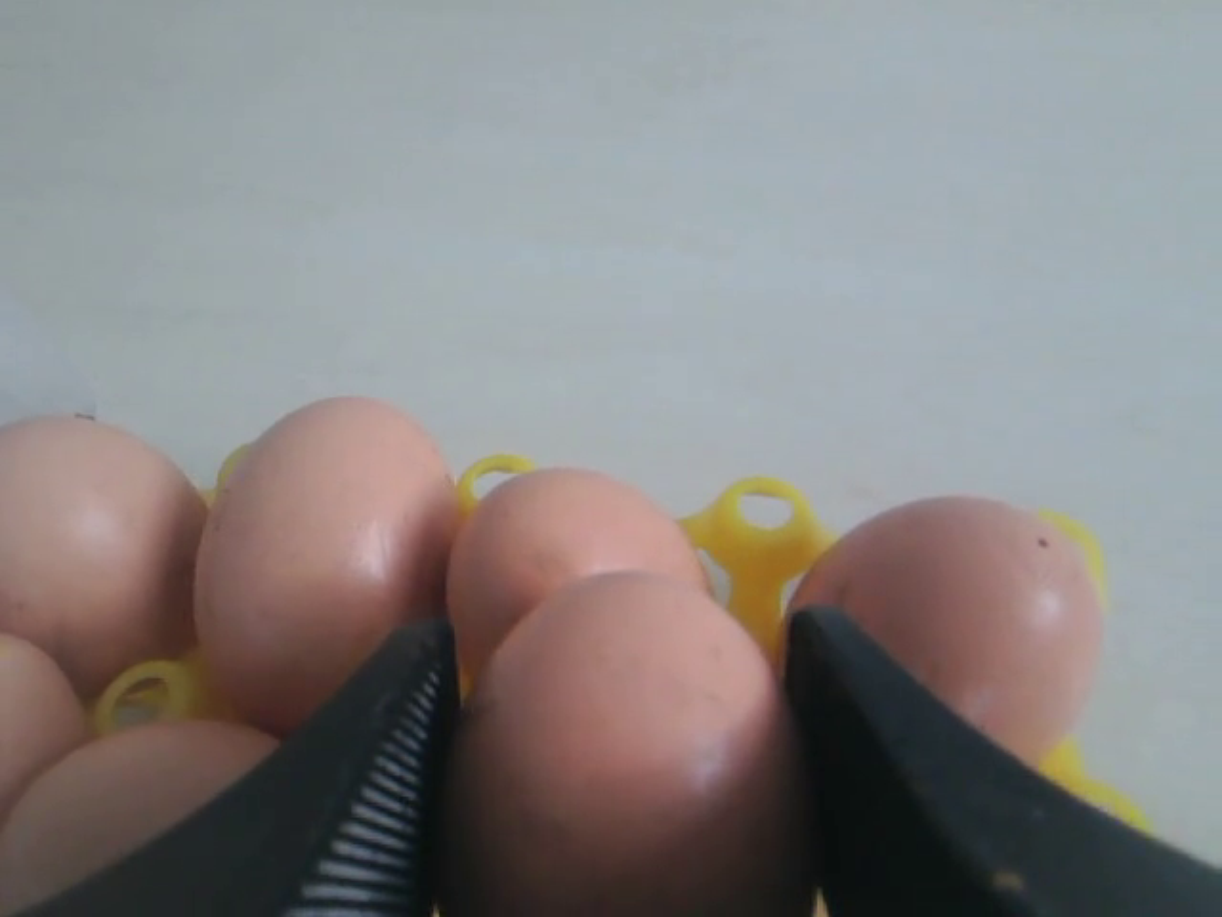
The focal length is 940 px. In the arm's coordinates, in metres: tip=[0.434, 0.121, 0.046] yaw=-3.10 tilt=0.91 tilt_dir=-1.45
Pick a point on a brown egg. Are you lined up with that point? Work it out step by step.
Brown egg: pixel (625, 778)
Spot straight below the gripper: (620, 686)
Gap right in the picture ≈ 0.002 m
Gap up in the picture ≈ -0.016 m
Picture right, in the arm's axes = (cos(yaw), sin(yaw)) = (cos(-3.10), sin(-3.10)) = (-0.999, -0.042)
Picture up, in the arm's axes = (-sin(yaw), cos(yaw)) = (0.042, -0.999)
Move = gap right * picture right + gap up * picture up = 0.002 * (-0.999, -0.042) + (-0.016) * (0.042, -0.999) = (-0.003, 0.016) m
Target = tip + move = (0.434, 0.121) + (-0.003, 0.016) = (0.431, 0.137) m
Length of the move = sqrt((-0.003)^2 + 0.016^2) = 0.016 m
Lined up (within 0.02 m)? 0.016 < 0.02, so yes
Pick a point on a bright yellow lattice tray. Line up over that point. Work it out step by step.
Bright yellow lattice tray: pixel (760, 558)
Spot straight below the gripper: (620, 686)
Gap right in the picture ≈ 0.022 m
Gap up in the picture ≈ 0.031 m
Picture right, in the arm's axes = (cos(yaw), sin(yaw)) = (cos(-3.10), sin(-3.10)) = (-0.999, -0.042)
Picture up, in the arm's axes = (-sin(yaw), cos(yaw)) = (0.042, -0.999)
Move = gap right * picture right + gap up * picture up = 0.022 * (-0.999, -0.042) + 0.031 * (0.042, -0.999) = (-0.021, -0.032) m
Target = tip + move = (0.434, 0.121) + (-0.021, -0.032) = (0.413, 0.089) m
Length of the move = sqrt((-0.021)^2 + (-0.032)^2) = 0.038 m
Lined up to begin with (within 0.02 m)? 0.038 >= 0.02, so no
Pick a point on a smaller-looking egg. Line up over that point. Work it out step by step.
Smaller-looking egg: pixel (554, 526)
Spot straight below the gripper: (620, 686)
Gap right in the picture ≈ -0.010 m
Gap up in the picture ≈ 0.025 m
Picture right, in the arm's axes = (cos(yaw), sin(yaw)) = (cos(-3.10), sin(-3.10)) = (-0.999, -0.042)
Picture up, in the arm's axes = (-sin(yaw), cos(yaw)) = (0.042, -0.999)
Move = gap right * picture right + gap up * picture up = -0.010 * (-0.999, -0.042) + 0.025 * (0.042, -0.999) = (0.011, -0.025) m
Target = tip + move = (0.434, 0.121) + (0.011, -0.025) = (0.445, 0.096) m
Length of the move = sqrt(0.011^2 + (-0.025)^2) = 0.027 m
Lined up to begin with (within 0.02 m)? 0.027 >= 0.02, so no
